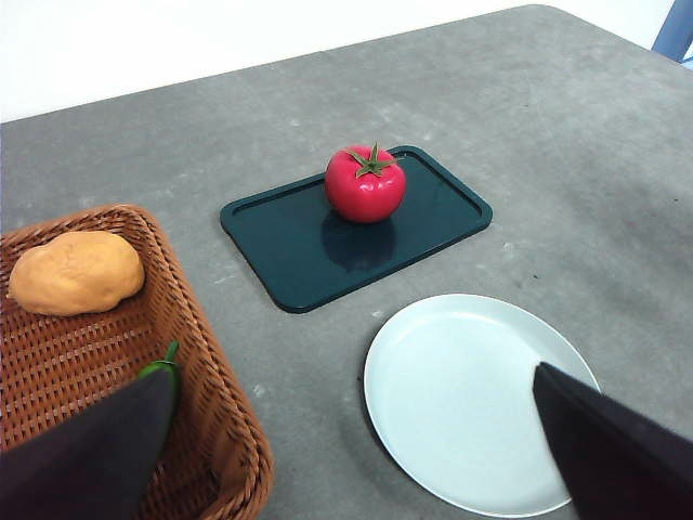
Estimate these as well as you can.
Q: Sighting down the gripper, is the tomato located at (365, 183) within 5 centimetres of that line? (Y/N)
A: Y.
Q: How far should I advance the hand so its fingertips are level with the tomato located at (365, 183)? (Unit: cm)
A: Still 37.1 centimetres.
